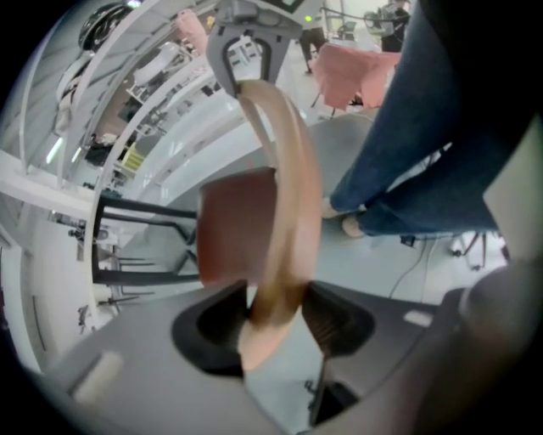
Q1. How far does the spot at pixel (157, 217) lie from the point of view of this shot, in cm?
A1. ~121.2 cm

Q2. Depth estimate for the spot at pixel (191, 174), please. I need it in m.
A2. ~1.199 m

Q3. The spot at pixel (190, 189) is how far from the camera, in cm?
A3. ~111.9 cm

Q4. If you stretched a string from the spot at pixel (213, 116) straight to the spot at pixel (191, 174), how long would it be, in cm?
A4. ~70.9 cm

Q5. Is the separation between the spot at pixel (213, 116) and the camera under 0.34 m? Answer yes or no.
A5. No

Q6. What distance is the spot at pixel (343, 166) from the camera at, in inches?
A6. ~30.3 in

